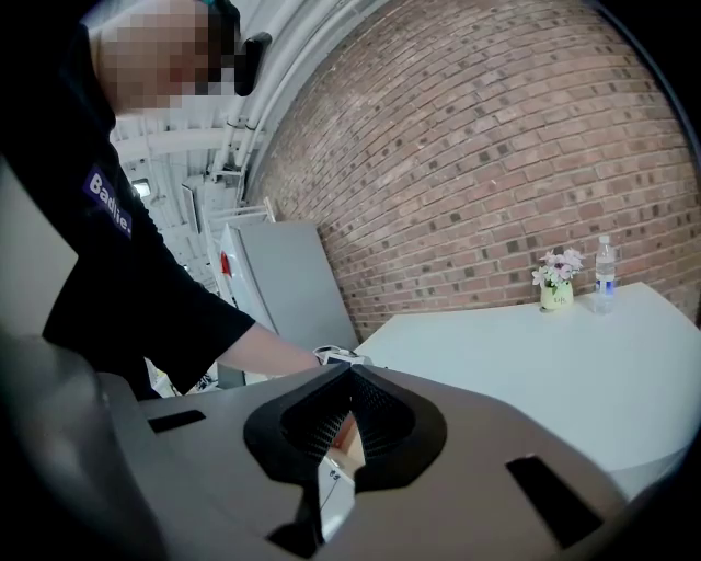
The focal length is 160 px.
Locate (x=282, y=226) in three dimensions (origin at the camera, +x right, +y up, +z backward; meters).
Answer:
(-0.406, 0.317, -0.898)

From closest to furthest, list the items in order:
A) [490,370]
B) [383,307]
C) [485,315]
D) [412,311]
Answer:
[490,370]
[485,315]
[412,311]
[383,307]

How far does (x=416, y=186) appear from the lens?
63.7 centimetres

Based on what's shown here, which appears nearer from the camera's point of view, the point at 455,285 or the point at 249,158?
the point at 455,285

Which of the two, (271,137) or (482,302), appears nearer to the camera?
(482,302)

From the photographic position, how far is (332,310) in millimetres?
1046

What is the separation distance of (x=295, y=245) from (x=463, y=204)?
0.87m

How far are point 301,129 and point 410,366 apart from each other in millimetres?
1563

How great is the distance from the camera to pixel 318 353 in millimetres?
349

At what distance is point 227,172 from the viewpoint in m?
1.37

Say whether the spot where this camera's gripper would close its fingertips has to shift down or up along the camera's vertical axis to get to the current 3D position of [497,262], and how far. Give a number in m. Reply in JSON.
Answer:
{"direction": "up", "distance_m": 0.124}

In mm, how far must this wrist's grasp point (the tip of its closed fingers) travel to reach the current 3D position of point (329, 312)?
938

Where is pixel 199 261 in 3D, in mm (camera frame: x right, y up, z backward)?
(-3593, 461, -3104)

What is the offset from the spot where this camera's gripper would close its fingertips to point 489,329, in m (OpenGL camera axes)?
(0.481, -0.115, -0.362)

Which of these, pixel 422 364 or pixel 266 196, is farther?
pixel 266 196

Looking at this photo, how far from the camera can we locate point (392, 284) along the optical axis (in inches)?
34.81

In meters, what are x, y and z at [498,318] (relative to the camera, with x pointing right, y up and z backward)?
(0.543, -0.139, -0.490)

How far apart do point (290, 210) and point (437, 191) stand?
3.818 ft

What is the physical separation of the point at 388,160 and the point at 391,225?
0.31m

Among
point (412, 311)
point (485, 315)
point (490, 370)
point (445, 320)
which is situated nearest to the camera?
point (490, 370)

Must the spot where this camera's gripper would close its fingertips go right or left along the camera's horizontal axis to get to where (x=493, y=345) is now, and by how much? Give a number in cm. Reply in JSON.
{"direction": "right", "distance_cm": 43.3}

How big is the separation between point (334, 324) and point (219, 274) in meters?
0.92

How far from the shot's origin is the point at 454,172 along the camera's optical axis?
0.52 meters

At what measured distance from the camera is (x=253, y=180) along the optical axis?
170.1cm

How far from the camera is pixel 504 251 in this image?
0.49m

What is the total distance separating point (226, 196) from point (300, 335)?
216.7cm

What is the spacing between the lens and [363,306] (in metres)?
1.09
